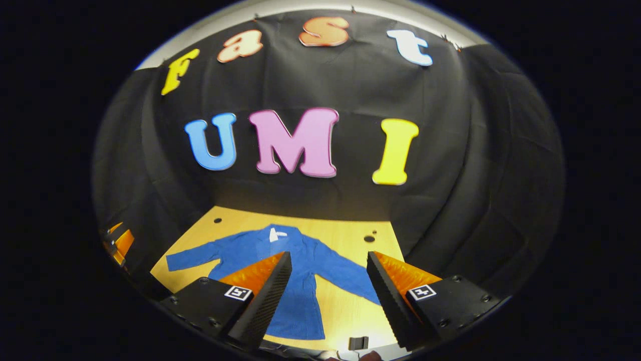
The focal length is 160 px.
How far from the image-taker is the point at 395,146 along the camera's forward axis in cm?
57.9

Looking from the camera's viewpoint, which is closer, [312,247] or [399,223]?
[312,247]

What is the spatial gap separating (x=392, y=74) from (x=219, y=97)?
0.742 m

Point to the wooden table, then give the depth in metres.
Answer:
(345, 233), 0.763 metres

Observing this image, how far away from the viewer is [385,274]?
96 mm

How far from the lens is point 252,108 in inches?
21.50

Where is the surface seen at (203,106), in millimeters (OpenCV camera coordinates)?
(-576, -434, 524)

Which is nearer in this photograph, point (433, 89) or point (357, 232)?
point (433, 89)

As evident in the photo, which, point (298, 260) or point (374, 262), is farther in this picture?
point (298, 260)

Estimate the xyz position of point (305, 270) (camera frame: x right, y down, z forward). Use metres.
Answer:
(-0.060, 0.369, 0.522)

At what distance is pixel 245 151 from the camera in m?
0.656

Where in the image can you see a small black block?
(358, 343)

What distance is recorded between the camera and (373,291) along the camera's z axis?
42.4 centimetres

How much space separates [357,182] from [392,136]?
0.895ft

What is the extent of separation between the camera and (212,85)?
469 millimetres

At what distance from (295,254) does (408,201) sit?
60.5 centimetres

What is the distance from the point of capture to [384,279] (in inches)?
3.51

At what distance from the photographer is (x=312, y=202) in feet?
2.539

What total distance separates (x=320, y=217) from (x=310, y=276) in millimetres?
381

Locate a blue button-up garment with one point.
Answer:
[295, 271]
